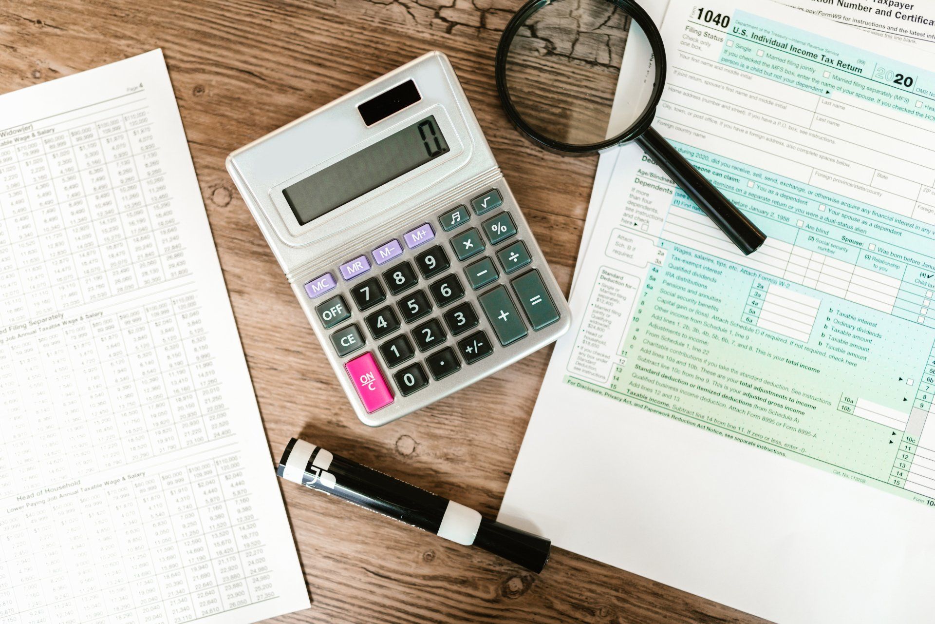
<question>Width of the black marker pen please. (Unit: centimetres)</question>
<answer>1.8 cm</answer>
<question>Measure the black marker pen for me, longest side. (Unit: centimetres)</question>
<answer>13.8 cm</answer>
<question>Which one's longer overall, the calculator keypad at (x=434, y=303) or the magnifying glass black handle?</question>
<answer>the calculator keypad</answer>
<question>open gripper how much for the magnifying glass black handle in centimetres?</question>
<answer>1.2 cm</answer>
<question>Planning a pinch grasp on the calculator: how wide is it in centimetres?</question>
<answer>11.0 cm</answer>
